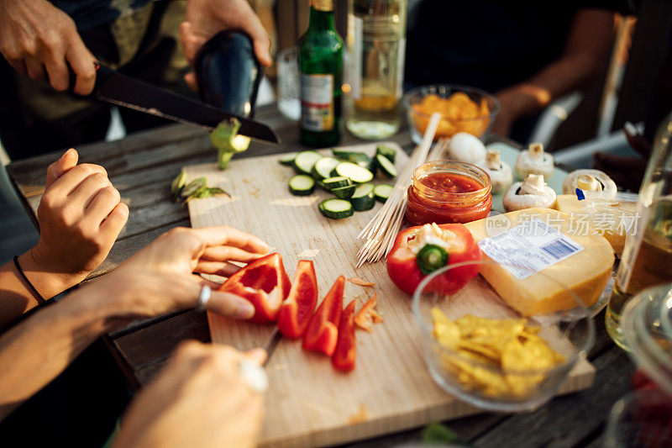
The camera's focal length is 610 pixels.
> How much distance separates the camera from the wedge of hard cheese near (564, 271)? Give it in inches. Digits only.
20.9
> How wide should I open the fingers to get around the glass bowl of tortilla chip near (500, 344)? Give it in inches. Digits only.
5.7
> Between the glass bowl of tortilla chip near (500, 344) and the bunch of wooden skewer near (397, 201), what's the distance? Give it in inches. Digits only.
9.8
> how long is the red bell pepper near (433, 259)
Give it in inches. Digits only.
3.2
